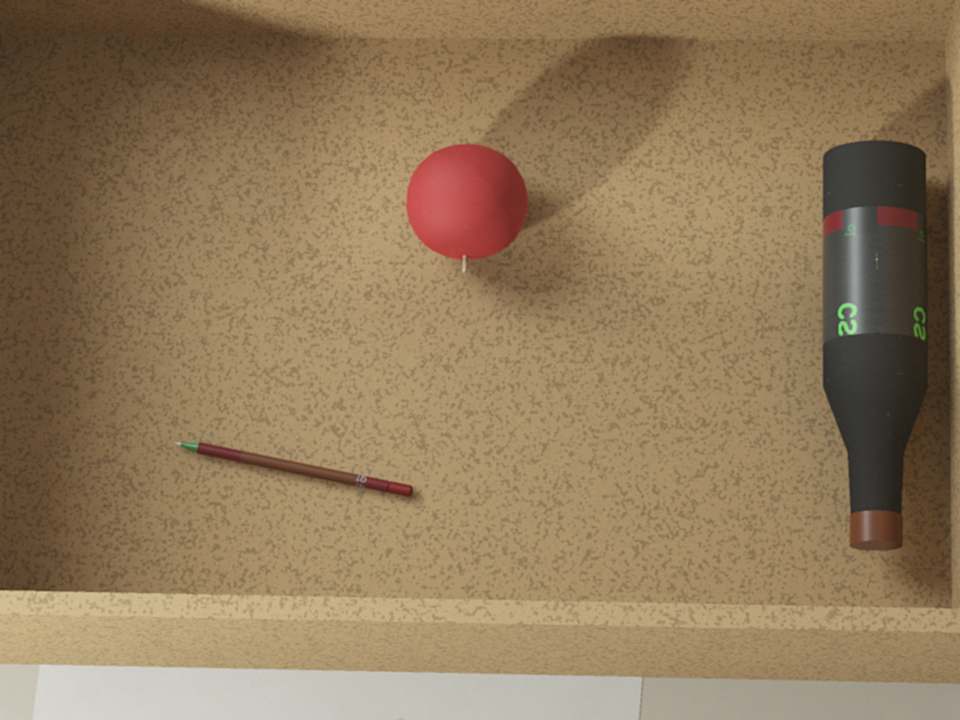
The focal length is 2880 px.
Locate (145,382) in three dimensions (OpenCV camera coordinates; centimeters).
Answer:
(-19.8, 1.3, 170.7)

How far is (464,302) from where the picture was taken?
5.601ft

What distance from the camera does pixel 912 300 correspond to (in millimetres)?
1635

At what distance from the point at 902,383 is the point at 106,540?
1.540 ft

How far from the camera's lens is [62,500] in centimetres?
169.2

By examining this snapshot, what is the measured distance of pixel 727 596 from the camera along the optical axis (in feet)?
5.417

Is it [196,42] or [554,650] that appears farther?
[196,42]

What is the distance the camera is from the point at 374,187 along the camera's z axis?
1.730 metres

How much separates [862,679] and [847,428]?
142 millimetres

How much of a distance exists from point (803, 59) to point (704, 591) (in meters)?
0.330

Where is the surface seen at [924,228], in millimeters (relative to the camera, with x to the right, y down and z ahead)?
(256, -76, 1658)

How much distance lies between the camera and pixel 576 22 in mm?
1719

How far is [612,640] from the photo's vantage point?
1.527 m

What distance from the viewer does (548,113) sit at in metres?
1.735

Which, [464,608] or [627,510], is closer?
[464,608]

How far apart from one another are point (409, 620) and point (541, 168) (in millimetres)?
351

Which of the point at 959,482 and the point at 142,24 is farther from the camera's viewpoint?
the point at 142,24

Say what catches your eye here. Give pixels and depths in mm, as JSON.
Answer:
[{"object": "bottle", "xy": [875, 322], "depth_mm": 1626}]
